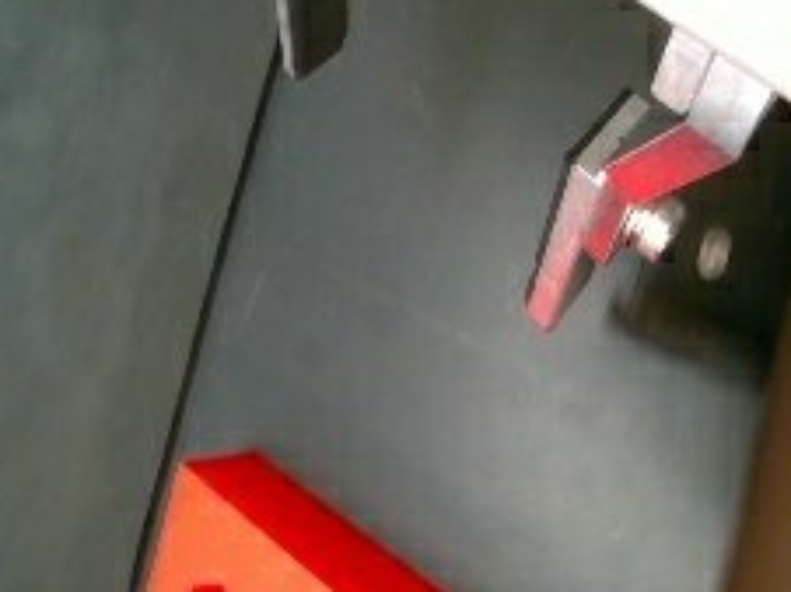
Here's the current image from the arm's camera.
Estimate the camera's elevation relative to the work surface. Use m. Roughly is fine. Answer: 0.24 m
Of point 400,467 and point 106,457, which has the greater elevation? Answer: point 106,457
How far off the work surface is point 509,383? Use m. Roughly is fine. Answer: 0.00 m
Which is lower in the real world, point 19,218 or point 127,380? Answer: point 127,380
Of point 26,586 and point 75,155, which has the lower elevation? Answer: point 26,586
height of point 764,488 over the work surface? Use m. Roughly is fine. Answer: 0.09 m
